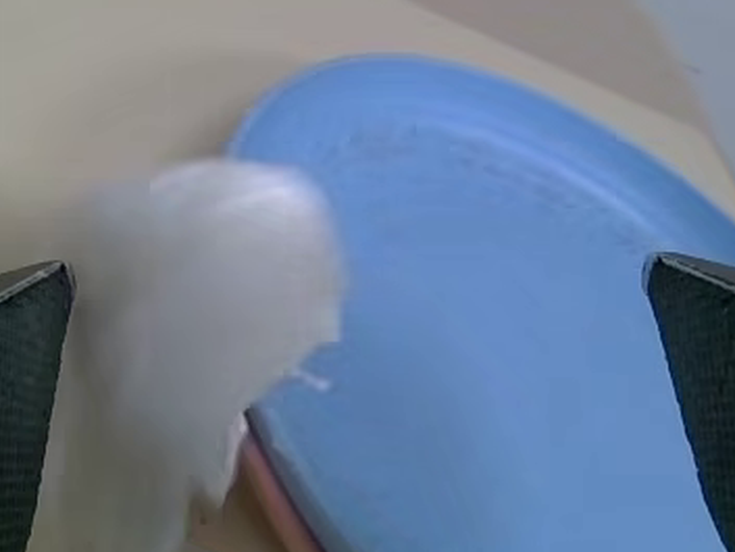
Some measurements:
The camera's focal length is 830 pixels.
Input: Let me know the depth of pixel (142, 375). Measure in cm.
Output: 9.5
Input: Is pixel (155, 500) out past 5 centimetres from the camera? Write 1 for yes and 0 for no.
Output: 1
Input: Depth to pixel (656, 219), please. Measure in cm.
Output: 29.0
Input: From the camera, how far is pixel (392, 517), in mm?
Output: 167
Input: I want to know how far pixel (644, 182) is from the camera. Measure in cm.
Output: 29.1
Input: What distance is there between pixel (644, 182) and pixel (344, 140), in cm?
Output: 11.4
